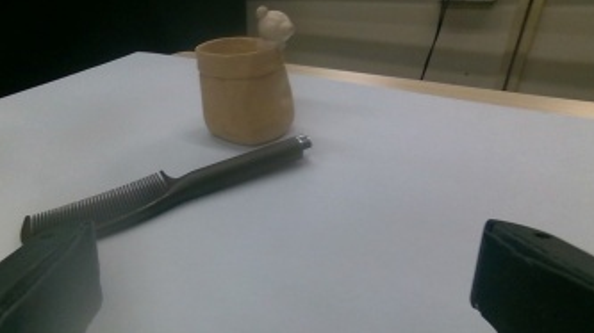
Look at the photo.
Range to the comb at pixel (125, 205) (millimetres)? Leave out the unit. 274
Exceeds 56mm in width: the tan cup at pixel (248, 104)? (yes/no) Yes
